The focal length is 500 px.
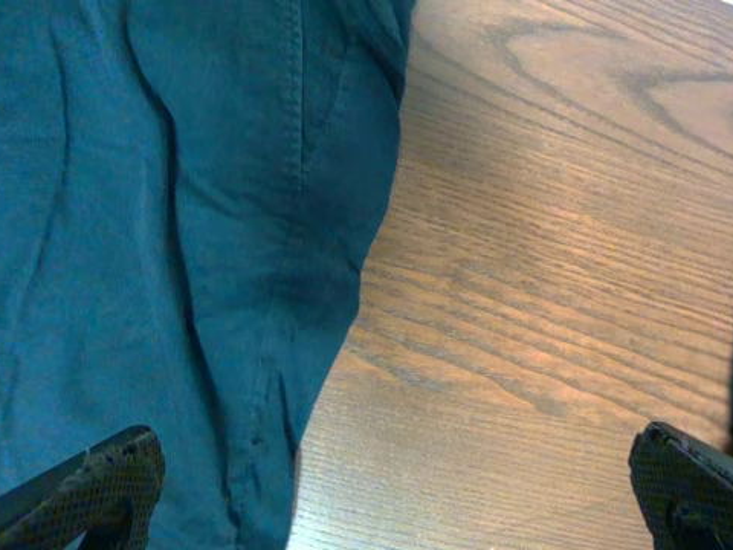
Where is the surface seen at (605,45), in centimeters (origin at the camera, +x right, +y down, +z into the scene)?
(18.0, -17.3, 36.0)

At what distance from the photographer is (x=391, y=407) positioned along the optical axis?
11.57 inches

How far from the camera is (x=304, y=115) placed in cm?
27.2

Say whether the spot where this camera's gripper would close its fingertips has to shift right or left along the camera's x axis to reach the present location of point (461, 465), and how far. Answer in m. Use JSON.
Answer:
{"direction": "right", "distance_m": 0.052}

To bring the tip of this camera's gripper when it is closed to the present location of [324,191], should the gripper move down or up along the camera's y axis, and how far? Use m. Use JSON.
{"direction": "up", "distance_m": 0.079}

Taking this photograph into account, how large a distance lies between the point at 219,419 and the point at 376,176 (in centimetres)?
15.4

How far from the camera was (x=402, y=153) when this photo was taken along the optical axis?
1.067ft

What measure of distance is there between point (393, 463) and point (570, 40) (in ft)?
1.058

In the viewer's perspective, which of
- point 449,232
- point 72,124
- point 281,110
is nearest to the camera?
point 72,124

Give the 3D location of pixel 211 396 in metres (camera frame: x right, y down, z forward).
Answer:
(-0.075, 0.059, 0.248)

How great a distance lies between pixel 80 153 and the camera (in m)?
0.236

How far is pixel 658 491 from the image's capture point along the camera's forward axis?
0.270ft

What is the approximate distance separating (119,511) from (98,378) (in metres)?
0.176

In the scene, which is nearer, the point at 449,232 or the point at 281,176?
the point at 281,176

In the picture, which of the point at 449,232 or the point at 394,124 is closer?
the point at 394,124

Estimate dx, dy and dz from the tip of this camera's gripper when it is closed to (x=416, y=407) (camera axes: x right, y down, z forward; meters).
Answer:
(0.025, 0.045, 0.200)

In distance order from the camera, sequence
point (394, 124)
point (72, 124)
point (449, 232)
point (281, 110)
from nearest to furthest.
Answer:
point (72, 124), point (281, 110), point (394, 124), point (449, 232)

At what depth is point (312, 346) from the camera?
26.3 cm

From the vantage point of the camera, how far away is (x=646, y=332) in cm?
32.0

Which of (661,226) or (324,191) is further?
(661,226)

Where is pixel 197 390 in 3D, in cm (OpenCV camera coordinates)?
(-8.1, 5.5, 24.4)

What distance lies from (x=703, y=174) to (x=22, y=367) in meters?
0.436

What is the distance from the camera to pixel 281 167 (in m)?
0.265

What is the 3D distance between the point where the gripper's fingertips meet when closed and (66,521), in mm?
53

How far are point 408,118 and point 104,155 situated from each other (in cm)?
18.3

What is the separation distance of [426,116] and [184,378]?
22.1 cm

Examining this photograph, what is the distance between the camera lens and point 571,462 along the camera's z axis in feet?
0.979
